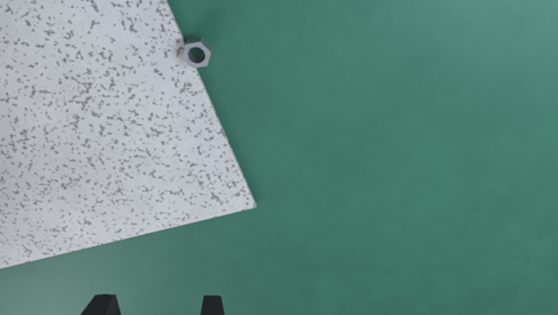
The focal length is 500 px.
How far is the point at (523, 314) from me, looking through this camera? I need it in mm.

382mm

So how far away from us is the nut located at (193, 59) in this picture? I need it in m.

0.255m

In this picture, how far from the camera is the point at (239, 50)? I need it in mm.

259mm

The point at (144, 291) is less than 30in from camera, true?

Yes

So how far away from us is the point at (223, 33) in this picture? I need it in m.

0.254m

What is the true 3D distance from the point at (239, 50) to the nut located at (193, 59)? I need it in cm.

2.4cm

